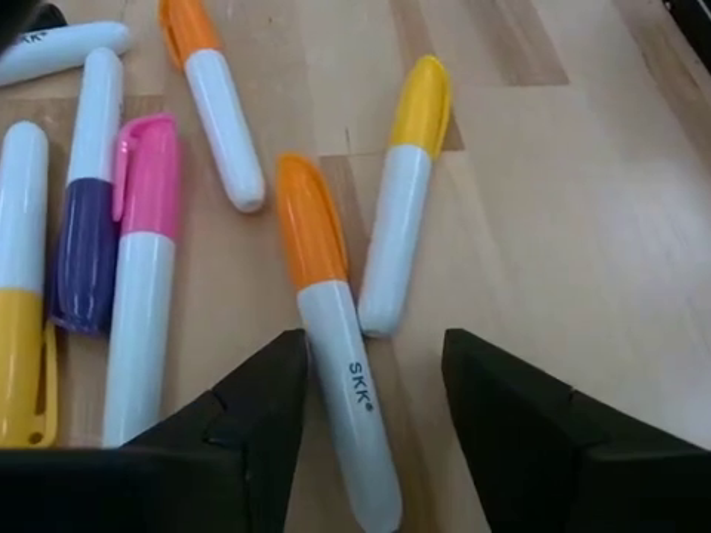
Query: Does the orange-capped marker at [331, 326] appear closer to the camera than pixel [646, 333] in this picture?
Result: yes
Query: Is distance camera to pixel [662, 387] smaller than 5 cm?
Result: no
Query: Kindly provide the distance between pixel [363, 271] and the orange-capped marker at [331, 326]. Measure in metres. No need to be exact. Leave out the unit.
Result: 0.02
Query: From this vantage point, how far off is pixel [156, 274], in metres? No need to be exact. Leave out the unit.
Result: 0.10
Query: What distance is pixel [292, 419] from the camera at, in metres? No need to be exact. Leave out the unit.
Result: 0.09
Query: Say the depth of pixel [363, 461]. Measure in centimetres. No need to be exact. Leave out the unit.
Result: 9
